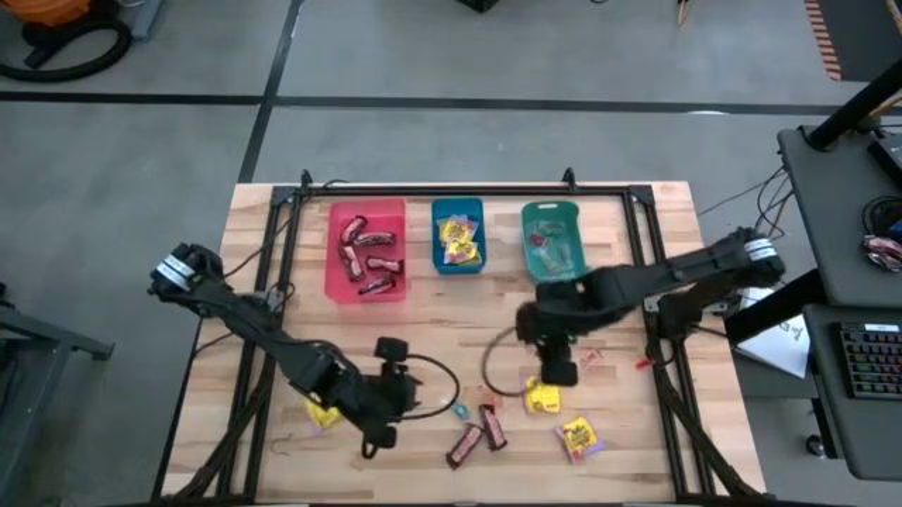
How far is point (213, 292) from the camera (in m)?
0.636
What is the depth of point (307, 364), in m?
0.674
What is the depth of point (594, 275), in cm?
64.0
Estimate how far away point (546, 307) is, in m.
0.640
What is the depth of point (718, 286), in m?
0.765
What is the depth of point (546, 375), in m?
0.733
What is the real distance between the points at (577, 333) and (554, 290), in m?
0.114
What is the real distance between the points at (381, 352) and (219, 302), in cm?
29.8
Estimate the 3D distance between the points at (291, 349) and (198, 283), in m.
0.186
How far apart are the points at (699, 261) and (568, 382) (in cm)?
27.4
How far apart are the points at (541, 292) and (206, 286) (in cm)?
54.0
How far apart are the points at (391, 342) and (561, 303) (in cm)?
32.6
